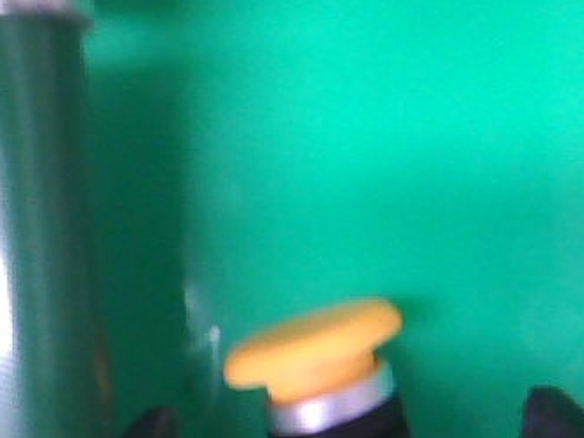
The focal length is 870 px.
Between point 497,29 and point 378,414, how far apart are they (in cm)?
9.4

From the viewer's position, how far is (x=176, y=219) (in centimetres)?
19.8

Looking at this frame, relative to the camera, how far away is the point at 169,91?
201 mm

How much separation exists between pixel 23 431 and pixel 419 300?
0.095 metres

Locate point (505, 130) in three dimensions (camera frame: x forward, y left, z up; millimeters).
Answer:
(203, -50, 21)

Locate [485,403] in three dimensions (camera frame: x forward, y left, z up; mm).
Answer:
(196, -44, -42)

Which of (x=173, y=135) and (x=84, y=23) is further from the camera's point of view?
(x=173, y=135)

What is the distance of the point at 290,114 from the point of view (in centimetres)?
20.1

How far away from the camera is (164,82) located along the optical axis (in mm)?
201

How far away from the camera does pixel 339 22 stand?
0.667ft

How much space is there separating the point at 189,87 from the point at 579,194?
94 millimetres

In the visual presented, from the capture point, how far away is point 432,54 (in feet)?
0.668

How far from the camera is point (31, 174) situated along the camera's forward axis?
0.448ft

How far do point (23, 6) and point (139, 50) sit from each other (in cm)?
6.5

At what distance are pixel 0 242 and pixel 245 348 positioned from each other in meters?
0.062

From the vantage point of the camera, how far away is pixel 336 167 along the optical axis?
0.659 ft

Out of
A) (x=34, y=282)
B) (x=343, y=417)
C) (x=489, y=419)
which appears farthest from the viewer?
(x=489, y=419)

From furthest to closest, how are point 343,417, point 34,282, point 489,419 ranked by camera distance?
point 489,419
point 343,417
point 34,282

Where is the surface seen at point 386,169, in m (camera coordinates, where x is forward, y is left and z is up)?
(0.201, -0.022, 0.012)

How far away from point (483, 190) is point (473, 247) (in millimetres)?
14

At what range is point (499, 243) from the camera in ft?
0.657

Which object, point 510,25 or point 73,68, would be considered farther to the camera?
point 510,25

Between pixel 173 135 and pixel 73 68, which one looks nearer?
pixel 73 68
